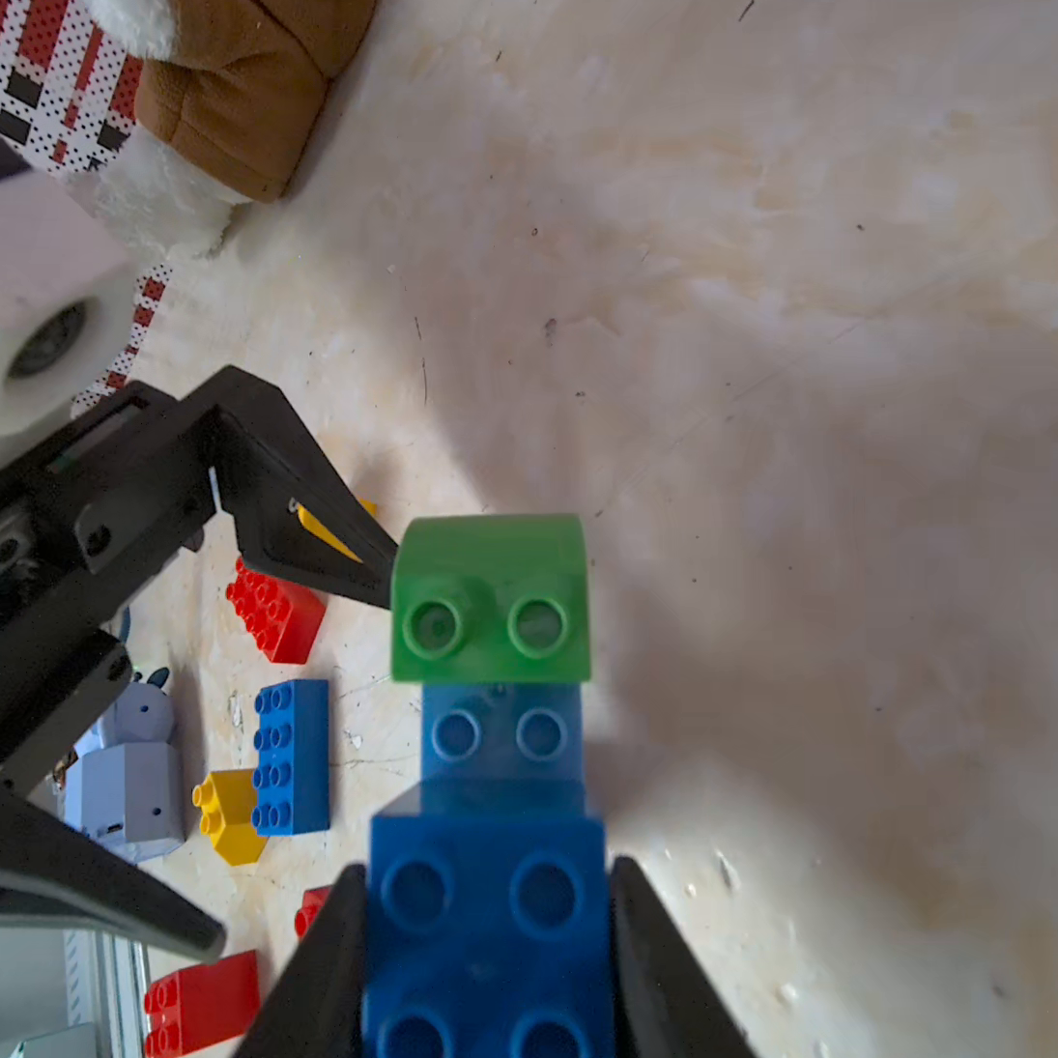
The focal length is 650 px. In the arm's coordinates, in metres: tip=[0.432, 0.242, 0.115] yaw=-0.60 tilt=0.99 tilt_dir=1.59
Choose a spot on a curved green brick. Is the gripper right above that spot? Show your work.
Curved green brick: at (486, 572)
Where the gripper would land: (474, 911)
Gap right in the image ≈ 0.003 m
Gap up in the image ≈ 0.047 m
Image right, in the arm's axes = (cos(yaw), sin(yaw)) = (cos(-0.60), sin(-0.60)) = (0.825, -0.565)
Image up, in the arm's axes = (-sin(yaw), cos(yaw)) = (0.565, 0.825)
Move = gap right * image right + gap up * image up = 0.003 * (0.825, -0.565) + 0.047 * (0.565, 0.825) = (0.029, 0.037) m
Target = tip + move = (0.432, 0.242) + (0.029, 0.037) = (0.461, 0.279) m
Distance to move = sqrt(0.029^2 + 0.037^2) = 0.047 m
Lined up (within 0.02 m)? 0.047 >= 0.02, so no
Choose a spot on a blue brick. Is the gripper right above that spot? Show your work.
Blue brick: at (293, 705)
Where the gripper would land: (474, 911)
Gap right in the image ≈ -0.197 m
Gap up in the image ≈ 0.038 m
Image right, in the arm's axes = (cos(yaw), sin(yaw)) = (cos(-0.60), sin(-0.60)) = (0.825, -0.565)
Image up, in the arm's axes = (-sin(yaw), cos(yaw)) = (0.565, 0.825)
Move = gap right * image right + gap up * image up = -0.197 * (0.825, -0.565) + 0.038 * (0.565, 0.825) = (-0.141, 0.143) m
Target = tip + move = (0.432, 0.242) + (-0.141, 0.143) = (0.291, 0.385) m
Distance to move = sqrt((-0.141)^2 + 0.143^2) = 0.201 m
Lined up (within 0.02 m)? 0.201 >= 0.02, so no
